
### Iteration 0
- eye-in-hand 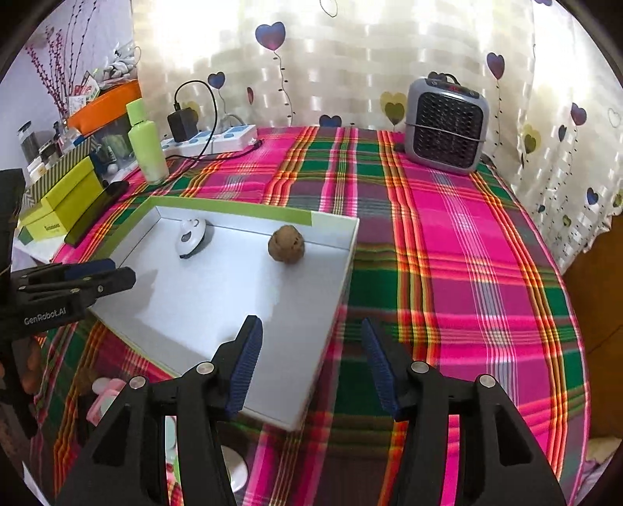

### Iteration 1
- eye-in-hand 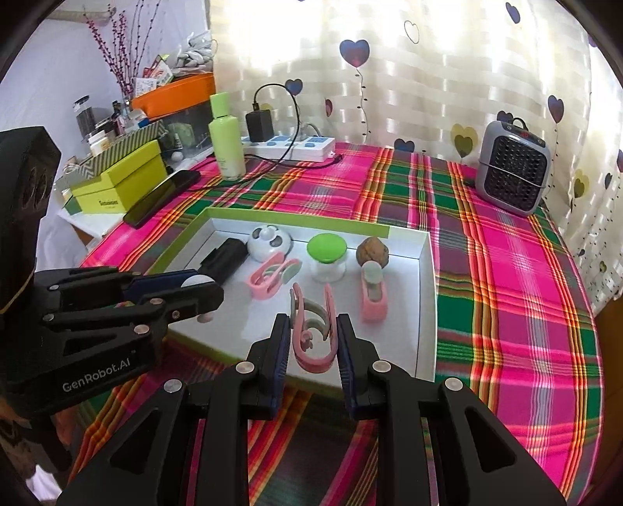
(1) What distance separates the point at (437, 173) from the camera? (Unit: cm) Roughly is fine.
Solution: 36
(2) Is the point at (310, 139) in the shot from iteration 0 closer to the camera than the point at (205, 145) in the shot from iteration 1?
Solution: yes
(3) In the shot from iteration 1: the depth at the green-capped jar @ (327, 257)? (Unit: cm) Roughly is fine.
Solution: 19
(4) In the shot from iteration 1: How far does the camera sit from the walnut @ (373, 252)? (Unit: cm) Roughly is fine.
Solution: 20
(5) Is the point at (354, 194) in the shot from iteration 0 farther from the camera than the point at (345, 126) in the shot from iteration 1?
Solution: no
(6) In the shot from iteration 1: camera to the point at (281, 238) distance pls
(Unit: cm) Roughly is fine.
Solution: 23
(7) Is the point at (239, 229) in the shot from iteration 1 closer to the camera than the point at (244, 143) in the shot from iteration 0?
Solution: yes
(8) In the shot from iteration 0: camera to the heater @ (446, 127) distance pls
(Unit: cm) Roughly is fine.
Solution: 24
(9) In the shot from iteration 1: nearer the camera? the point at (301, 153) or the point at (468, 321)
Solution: point at (468, 321)
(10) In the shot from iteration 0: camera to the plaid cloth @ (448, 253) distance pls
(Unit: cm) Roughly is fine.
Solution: 19
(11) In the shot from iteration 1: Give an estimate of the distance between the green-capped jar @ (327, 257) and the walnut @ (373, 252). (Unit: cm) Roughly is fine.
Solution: 4
